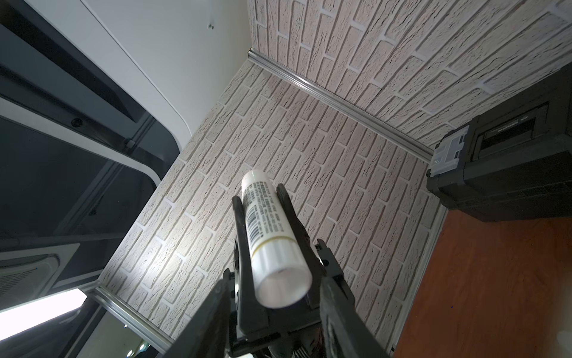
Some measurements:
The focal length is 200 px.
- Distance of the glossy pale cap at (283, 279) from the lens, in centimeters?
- The depth is 8.6 cm.
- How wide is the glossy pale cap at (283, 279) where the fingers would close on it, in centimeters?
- I'd estimate 2.4 cm.
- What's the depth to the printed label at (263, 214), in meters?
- 0.113 m.
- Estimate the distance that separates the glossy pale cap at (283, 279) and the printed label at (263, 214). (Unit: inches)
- I'd say 1.4 in.
